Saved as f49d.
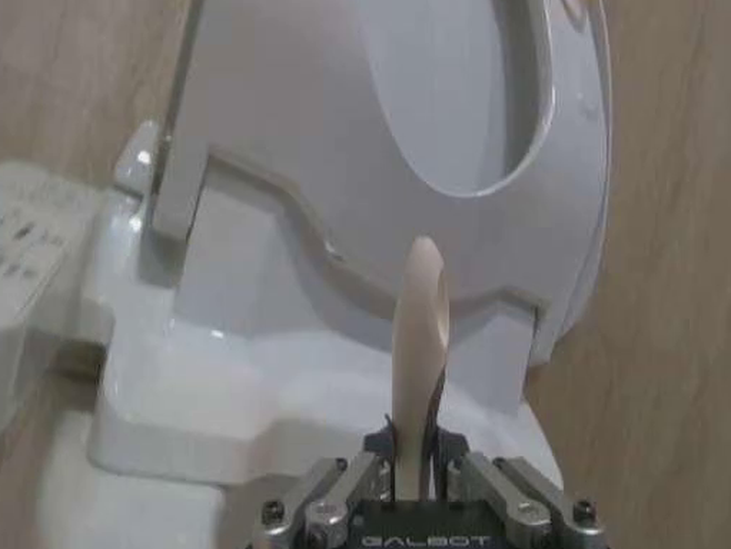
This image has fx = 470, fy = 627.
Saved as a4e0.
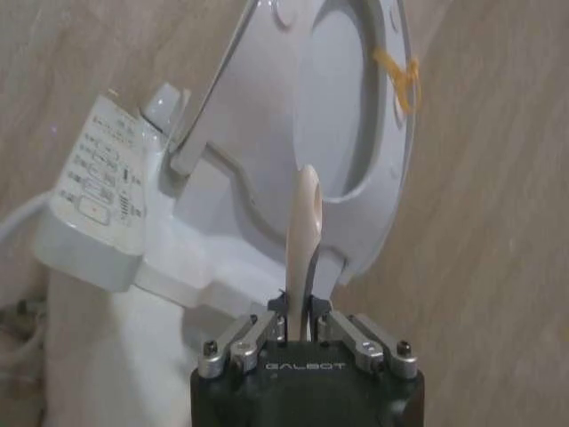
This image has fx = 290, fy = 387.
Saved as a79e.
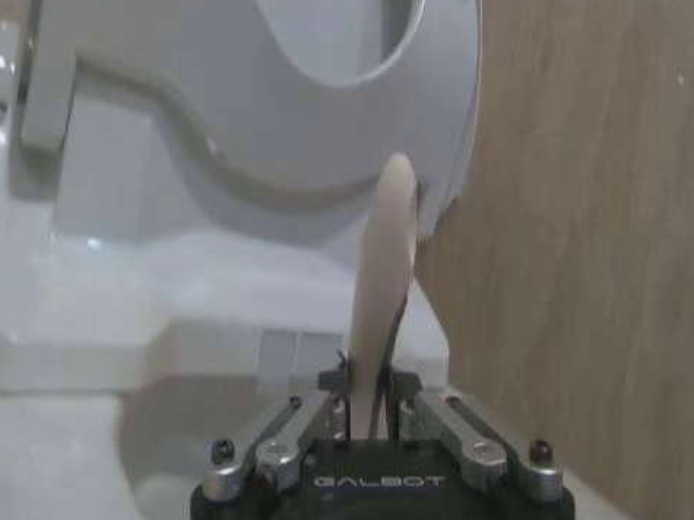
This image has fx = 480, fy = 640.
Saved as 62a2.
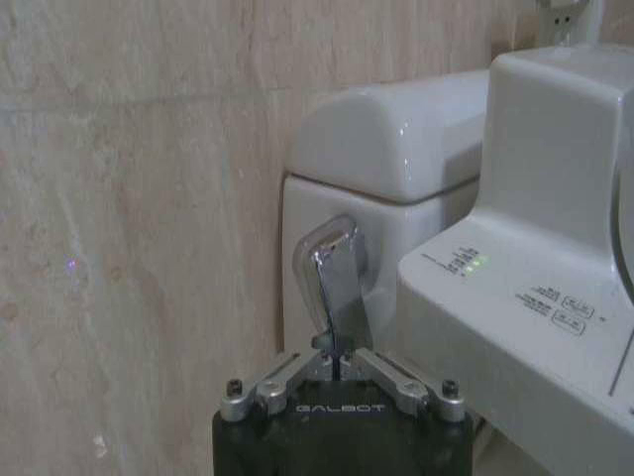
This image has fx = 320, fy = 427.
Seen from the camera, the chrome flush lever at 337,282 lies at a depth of 203 mm.
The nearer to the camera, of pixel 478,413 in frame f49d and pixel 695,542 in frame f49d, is pixel 478,413 in frame f49d.
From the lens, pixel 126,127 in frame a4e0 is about 395 mm away.
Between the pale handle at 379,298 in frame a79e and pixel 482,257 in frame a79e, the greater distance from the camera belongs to pixel 482,257 in frame a79e.
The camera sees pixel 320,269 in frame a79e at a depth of 427 mm.
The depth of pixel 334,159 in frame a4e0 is 517 mm.
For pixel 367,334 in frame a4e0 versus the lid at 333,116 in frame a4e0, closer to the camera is pixel 367,334 in frame a4e0.
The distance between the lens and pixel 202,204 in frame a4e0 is 402 mm.
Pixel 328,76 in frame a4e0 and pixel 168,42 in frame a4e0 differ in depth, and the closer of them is pixel 328,76 in frame a4e0.
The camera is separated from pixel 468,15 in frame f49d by 437 mm.
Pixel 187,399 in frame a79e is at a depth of 330 mm.
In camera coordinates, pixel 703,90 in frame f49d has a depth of 645 mm.
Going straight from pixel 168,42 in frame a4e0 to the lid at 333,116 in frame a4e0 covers 366 mm.
